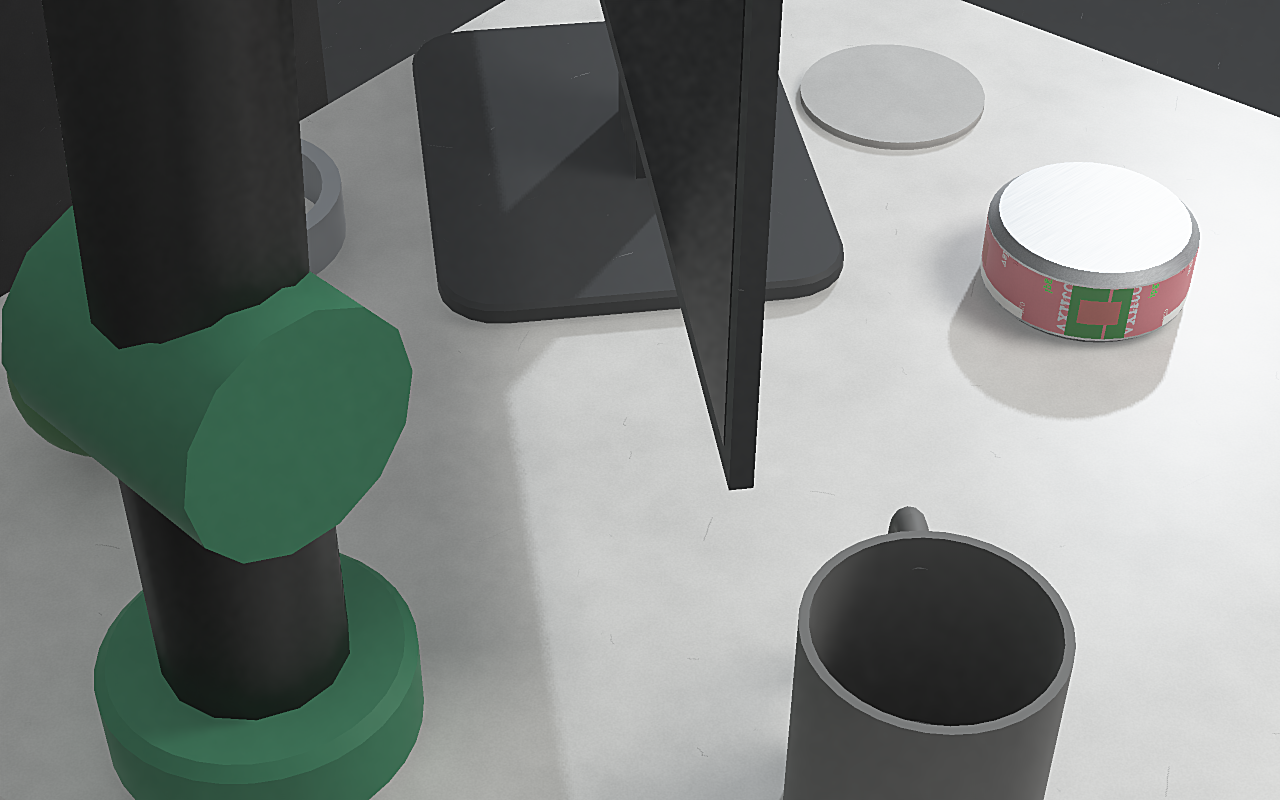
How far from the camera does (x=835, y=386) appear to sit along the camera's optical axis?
2.571 feet

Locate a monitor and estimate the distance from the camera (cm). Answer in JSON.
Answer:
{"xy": [582, 196], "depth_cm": 86.3}

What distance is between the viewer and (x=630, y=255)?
83.1 cm

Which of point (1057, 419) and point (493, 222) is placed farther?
point (493, 222)

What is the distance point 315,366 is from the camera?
52.5 centimetres

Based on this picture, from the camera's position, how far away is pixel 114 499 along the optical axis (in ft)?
2.403

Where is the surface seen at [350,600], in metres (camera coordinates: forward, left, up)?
(0.647, 0.093, -0.065)

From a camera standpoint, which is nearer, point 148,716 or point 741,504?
point 148,716

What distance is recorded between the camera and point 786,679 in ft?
2.195

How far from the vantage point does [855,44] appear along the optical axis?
0.980 metres

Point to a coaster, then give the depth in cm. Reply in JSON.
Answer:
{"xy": [892, 97], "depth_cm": 93.6}

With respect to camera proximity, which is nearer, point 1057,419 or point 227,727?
point 227,727

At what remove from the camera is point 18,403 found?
72.1cm

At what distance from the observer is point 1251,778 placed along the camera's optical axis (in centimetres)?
63.9

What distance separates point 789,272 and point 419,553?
0.681 feet

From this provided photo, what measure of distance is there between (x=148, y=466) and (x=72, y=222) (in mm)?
76

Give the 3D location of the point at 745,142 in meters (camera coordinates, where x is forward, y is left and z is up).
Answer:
(0.548, -0.029, 0.070)

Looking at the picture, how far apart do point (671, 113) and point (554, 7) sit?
0.345 meters

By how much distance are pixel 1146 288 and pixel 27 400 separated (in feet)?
1.424
